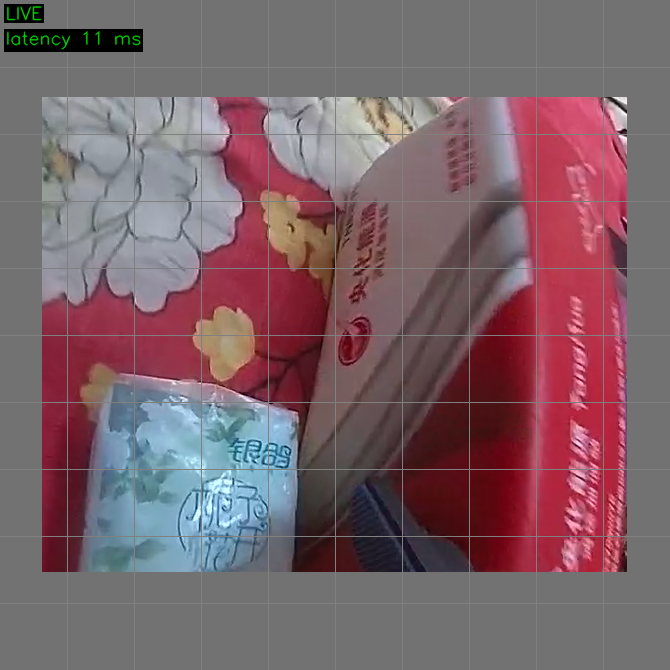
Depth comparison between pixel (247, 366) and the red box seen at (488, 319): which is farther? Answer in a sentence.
I'd go with pixel (247, 366).
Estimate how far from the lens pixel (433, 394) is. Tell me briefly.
13.3 cm.
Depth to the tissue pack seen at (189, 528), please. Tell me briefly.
Somewhere near 12.0 cm.
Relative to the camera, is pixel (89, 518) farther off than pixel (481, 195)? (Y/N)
N
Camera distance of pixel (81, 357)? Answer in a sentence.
It's about 13.9 cm away.
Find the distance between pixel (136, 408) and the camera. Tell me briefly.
Roughly 12.9 cm from the viewpoint.
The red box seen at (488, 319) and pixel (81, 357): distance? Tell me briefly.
Roughly 10.9 cm.
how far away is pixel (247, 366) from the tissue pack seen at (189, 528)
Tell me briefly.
Just about 6.1 cm.
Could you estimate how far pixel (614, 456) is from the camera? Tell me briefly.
Maybe 13.5 cm.
